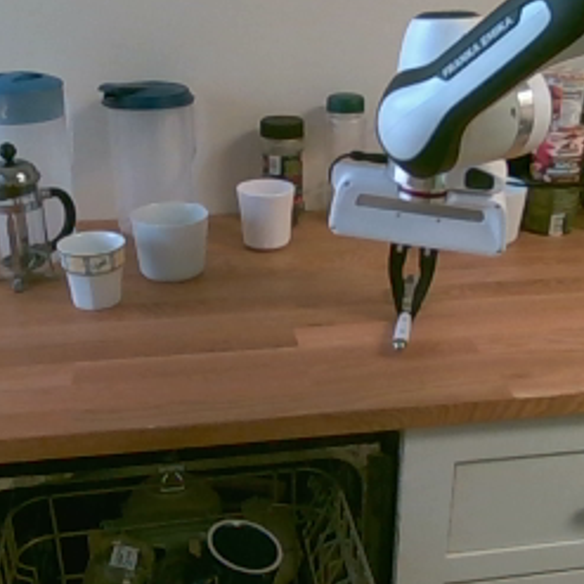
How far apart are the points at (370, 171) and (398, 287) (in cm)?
14.1
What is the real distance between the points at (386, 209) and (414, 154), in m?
0.195
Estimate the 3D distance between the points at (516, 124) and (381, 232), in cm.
22.6
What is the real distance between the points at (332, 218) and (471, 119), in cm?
27.7
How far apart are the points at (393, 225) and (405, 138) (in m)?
0.211
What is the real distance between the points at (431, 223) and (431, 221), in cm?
0.3
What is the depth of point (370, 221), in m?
1.054
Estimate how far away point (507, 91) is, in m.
0.780
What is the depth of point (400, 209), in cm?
104.2
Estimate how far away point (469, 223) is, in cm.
103.0
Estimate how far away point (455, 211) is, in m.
1.030
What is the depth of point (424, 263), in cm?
107.2
